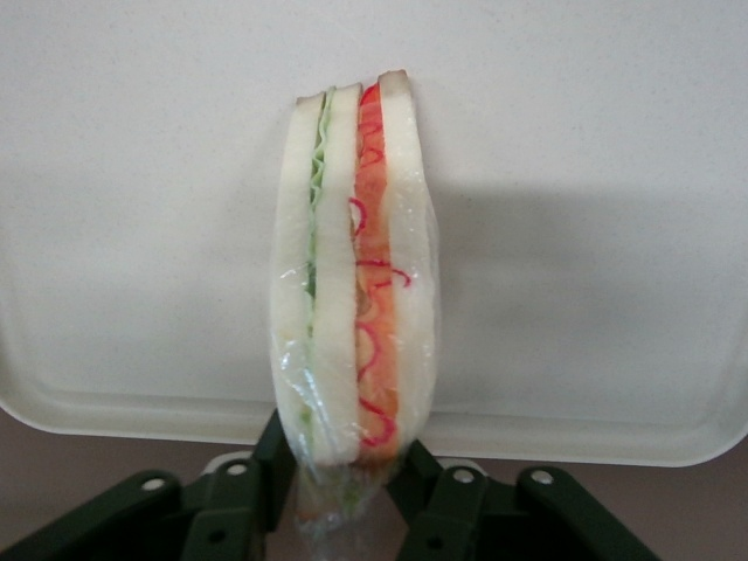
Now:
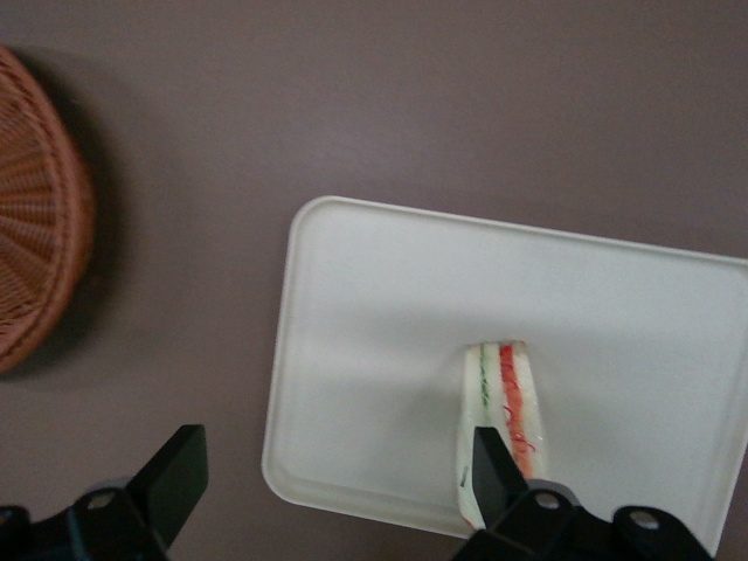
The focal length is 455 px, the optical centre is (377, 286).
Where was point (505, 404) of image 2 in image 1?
[353, 196]
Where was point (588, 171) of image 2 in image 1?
out of view
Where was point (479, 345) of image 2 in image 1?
[320, 95]
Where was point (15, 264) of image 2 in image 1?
out of view
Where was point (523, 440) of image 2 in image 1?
[384, 262]
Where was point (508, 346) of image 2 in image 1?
[376, 85]
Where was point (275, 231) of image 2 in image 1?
out of view
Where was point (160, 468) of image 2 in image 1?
on the gripper
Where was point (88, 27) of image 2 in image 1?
out of view
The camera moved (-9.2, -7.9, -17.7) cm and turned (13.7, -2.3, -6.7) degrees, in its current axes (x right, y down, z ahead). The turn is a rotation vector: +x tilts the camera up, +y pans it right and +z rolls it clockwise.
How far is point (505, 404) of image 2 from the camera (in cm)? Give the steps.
Same point in image 1: (353, 196)
Lens distortion: small
With the camera's turn undone = (353, 196) rotated by (-13.7, 2.3, 6.7) degrees = (376, 305)
Disparity in x = 376 − 505 = -129 px
Pixels from centre = 376 − 377 = -1 px
Depth = (focal length × move right − pixels from centre × move ahead) ÷ disparity = (455 × (-9.2) − (-1) × (-17.7)) ÷ (-129) = (-4186 − 17.7) ÷ (-129) = -4203.7 ÷ (-129) = 32.6 cm
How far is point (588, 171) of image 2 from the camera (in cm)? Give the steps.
Same point in image 1: out of view, so can't triangulate
Depth ≈ 34.4 cm
